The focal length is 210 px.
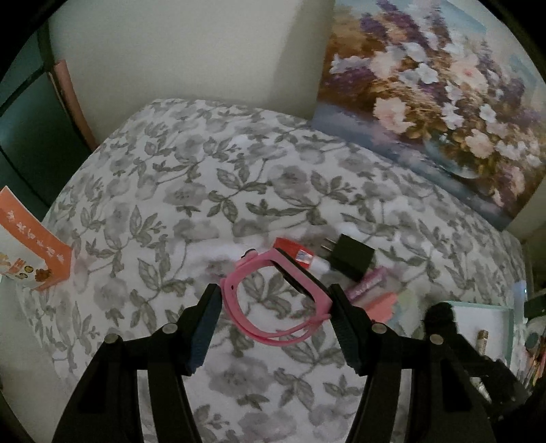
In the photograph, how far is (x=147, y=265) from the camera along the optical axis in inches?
9.83

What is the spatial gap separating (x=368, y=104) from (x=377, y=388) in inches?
16.47

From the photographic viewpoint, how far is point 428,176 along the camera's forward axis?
344 millimetres

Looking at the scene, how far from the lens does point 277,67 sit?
36.1 cm

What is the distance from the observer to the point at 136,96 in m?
0.51

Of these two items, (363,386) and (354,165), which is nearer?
(363,386)

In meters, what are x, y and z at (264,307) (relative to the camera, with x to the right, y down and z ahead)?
(-0.009, 0.086, 0.235)

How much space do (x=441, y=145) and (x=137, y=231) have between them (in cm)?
56.6

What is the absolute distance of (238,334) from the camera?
0.22m

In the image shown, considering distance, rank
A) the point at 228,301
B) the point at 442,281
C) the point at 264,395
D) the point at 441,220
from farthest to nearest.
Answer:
the point at 441,220, the point at 442,281, the point at 264,395, the point at 228,301

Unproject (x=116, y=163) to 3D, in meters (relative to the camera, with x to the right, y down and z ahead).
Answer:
(-0.338, -0.154, 0.345)

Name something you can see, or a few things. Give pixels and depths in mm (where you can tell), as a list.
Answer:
- black plug adapter (351, 257): 240 mm
- floral bedspread (205, 191): 309 mm
- purple-pink tube (369, 283): 240 mm
- orange packet (31, 245)
- flower painting (433, 102)
- pink wristband (273, 307): 236 mm

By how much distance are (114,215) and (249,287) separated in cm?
26.3

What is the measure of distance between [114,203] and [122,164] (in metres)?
0.11

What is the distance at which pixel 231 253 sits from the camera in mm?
264

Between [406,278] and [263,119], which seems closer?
[406,278]

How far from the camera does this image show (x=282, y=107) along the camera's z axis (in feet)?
1.45

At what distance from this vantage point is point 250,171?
0.33 m
